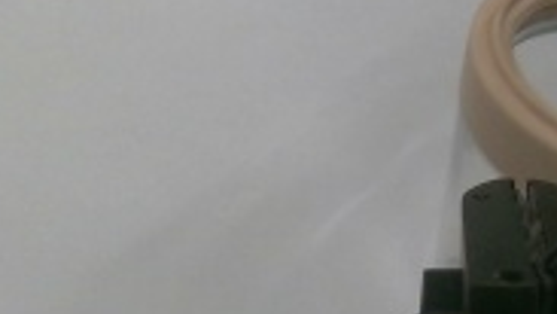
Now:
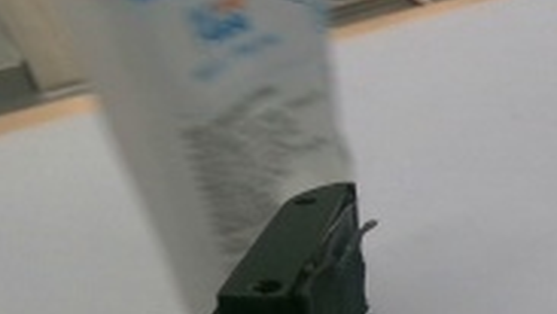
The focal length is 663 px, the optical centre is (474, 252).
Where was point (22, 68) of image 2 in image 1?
out of view
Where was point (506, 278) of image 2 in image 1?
out of view
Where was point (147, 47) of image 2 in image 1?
out of view
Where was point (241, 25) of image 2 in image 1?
out of view
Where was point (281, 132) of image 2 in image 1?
out of view
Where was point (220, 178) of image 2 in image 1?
out of view
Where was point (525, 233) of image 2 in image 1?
out of view
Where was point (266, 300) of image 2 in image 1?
on the gripper
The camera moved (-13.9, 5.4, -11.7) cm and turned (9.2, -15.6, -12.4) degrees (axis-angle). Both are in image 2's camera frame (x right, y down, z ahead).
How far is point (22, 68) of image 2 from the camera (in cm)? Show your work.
In image 1: out of view, so can't triangulate
Estimated depth: about 142.9 cm
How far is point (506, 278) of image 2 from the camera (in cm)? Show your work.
In image 1: out of view, so can't triangulate
Estimated depth: about 29.3 cm
